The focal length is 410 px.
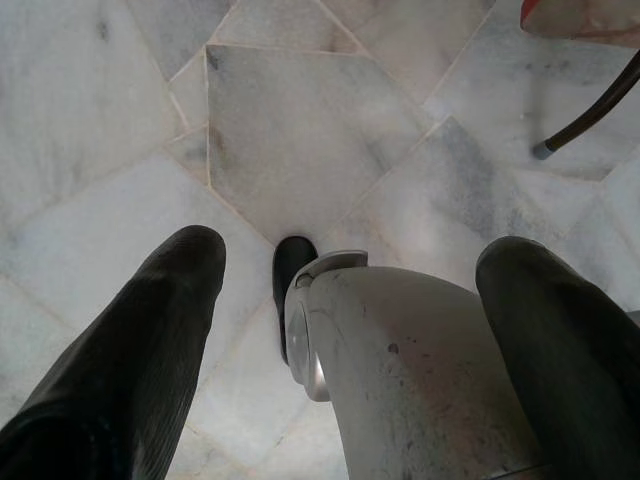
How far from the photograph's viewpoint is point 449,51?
63.1cm

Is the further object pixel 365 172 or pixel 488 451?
pixel 365 172

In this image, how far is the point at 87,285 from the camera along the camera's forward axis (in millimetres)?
597

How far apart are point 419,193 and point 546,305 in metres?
0.579

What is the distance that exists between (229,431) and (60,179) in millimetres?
449

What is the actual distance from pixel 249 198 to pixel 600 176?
1.857ft

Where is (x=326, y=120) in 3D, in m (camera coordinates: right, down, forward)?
(0.005, -0.177, 0.617)

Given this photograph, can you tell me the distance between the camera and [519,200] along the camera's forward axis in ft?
2.135

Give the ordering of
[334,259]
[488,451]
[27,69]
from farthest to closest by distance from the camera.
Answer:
1. [27,69]
2. [334,259]
3. [488,451]

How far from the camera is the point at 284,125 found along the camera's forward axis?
61.1 centimetres

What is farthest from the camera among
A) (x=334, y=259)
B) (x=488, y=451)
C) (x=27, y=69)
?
(x=27, y=69)

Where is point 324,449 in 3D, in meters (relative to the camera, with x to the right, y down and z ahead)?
(0.002, 0.328, 0.629)

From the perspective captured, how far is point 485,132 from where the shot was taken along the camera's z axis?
64.2 cm

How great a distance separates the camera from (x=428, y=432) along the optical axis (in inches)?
3.53

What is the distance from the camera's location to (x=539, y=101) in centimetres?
64.7

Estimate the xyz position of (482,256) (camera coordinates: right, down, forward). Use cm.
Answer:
(3.9, 0.5, 9.9)

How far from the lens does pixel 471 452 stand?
0.259 feet

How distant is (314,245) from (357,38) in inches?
12.63

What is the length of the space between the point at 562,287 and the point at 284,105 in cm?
58.4

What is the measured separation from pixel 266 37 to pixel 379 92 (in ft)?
0.615

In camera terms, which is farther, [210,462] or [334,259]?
[210,462]

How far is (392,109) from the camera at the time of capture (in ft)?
2.056
